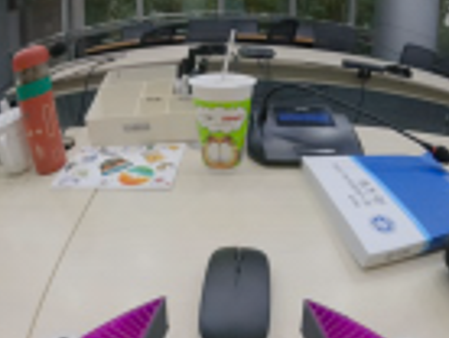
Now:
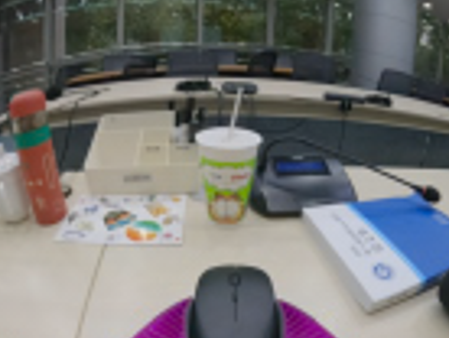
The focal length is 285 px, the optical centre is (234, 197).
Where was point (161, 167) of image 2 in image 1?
[160, 116]
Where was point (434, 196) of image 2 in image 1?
[446, 157]
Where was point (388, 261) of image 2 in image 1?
[390, 214]
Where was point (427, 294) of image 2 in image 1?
[433, 256]
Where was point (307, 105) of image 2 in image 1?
[324, 71]
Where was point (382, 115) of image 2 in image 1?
[401, 86]
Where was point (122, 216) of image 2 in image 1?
[118, 163]
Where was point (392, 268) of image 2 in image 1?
[393, 221]
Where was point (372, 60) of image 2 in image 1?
[395, 33]
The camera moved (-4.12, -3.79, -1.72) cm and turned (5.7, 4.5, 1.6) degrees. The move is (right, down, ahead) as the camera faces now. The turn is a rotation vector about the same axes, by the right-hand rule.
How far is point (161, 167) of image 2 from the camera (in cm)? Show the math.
Match in image 1: (160, 116)
Lens distortion: too large to triangulate
Estimated depth ≈ 49.6 cm
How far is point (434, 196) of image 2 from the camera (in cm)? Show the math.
Match in image 1: (446, 157)
Lens distortion: too large to triangulate
Estimated depth ≈ 44.4 cm
